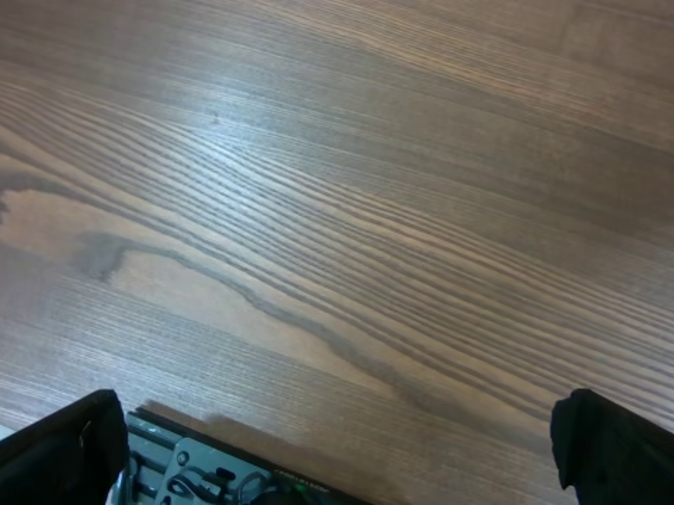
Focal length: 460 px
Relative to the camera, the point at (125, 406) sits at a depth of 38.1 centimetres.
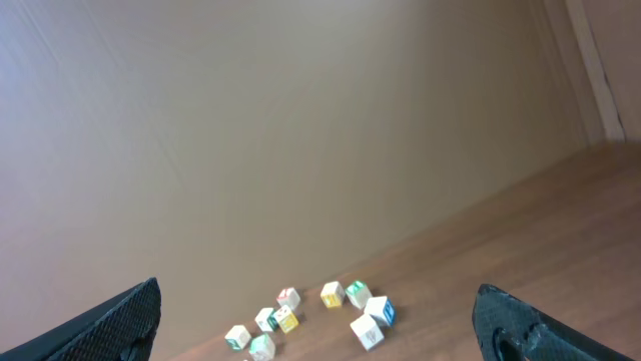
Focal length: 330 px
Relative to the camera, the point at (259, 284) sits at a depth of 67.2 centimetres.
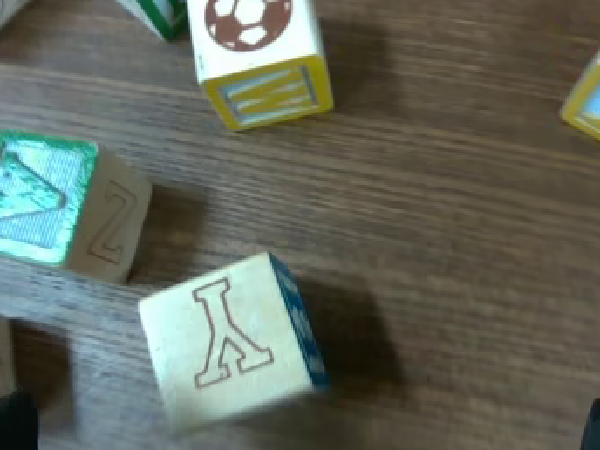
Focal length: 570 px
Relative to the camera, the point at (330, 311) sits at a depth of 14.2 centimetres.
